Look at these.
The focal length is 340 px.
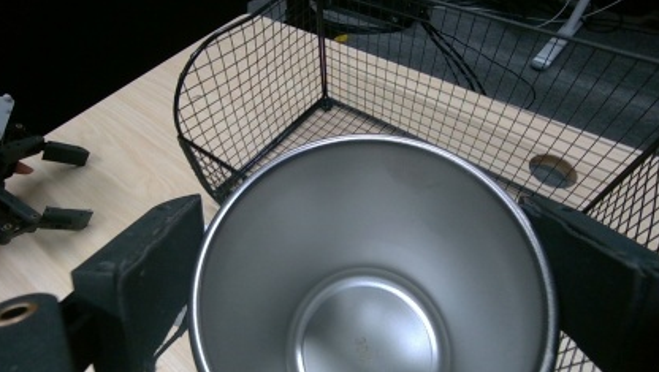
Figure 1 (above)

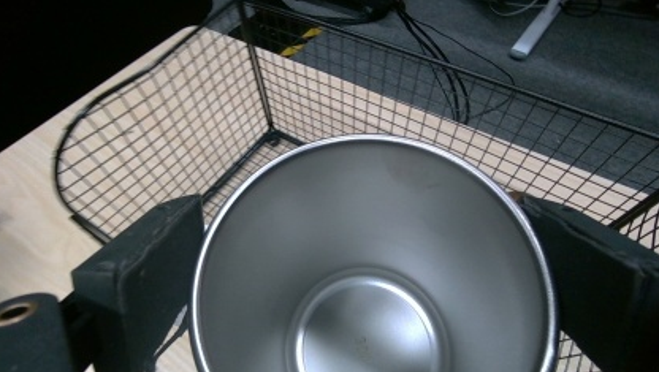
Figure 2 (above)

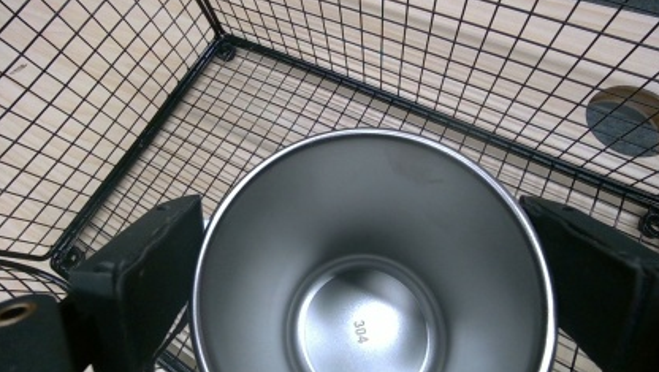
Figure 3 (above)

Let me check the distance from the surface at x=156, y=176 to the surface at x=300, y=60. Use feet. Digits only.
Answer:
0.4
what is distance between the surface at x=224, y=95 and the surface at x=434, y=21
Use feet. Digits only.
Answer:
0.5
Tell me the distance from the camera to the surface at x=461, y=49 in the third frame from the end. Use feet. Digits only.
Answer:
5.0
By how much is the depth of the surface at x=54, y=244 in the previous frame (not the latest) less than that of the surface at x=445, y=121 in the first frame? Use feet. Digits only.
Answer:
0.3
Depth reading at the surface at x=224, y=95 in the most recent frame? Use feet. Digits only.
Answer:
0.8
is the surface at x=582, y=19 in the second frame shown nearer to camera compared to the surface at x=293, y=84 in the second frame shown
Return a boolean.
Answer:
false
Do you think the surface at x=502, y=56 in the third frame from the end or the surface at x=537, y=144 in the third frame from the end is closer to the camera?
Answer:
surface at x=537, y=144 in the third frame from the end
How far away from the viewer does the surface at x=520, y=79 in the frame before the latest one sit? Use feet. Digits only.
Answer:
4.2
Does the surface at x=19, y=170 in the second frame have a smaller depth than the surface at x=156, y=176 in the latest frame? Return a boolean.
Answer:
false
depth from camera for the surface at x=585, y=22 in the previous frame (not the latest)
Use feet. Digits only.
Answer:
4.9
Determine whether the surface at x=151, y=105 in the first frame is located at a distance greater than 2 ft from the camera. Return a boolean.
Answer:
false
